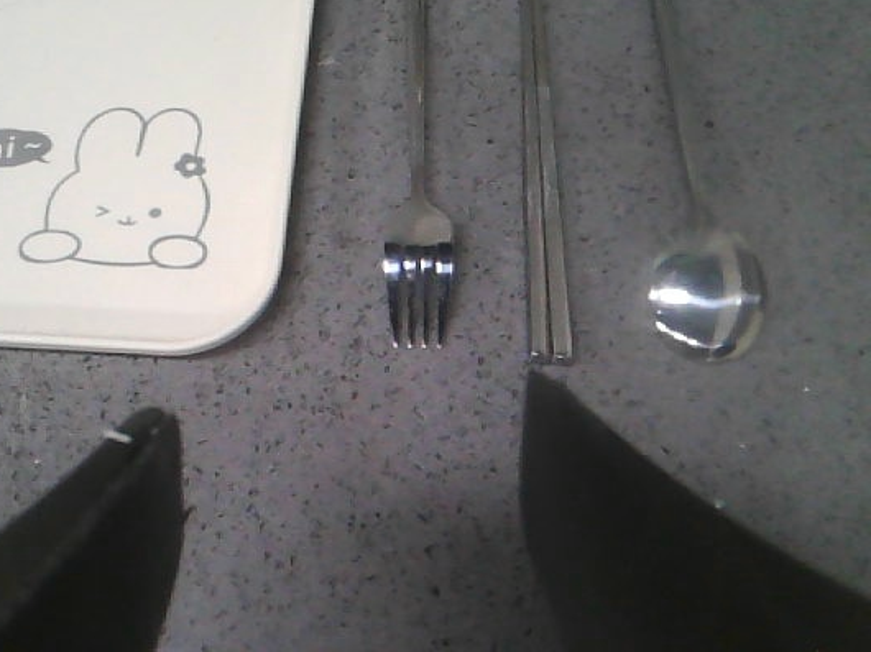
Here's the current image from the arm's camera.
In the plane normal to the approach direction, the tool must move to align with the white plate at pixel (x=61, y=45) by 12 centimetres to the left and 3 centimetres up.
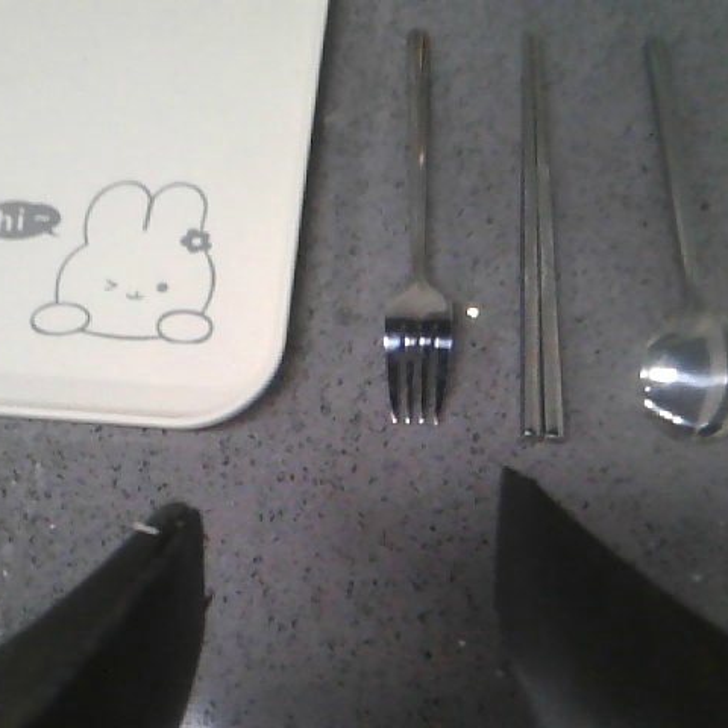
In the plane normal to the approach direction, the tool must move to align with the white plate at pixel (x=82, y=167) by 11 centimetres to the left and 3 centimetres up.
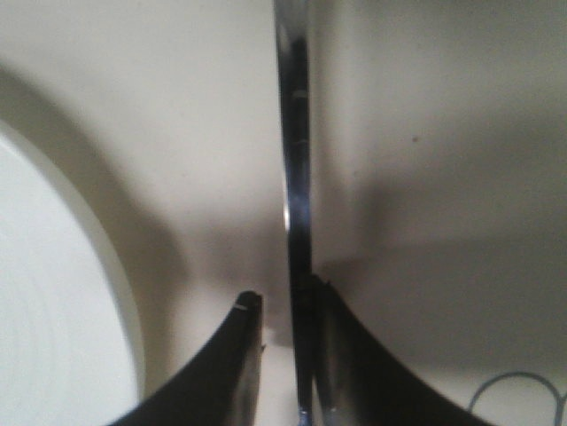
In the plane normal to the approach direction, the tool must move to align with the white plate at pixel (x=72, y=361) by 8 centimetres to the left and 4 centimetres down.
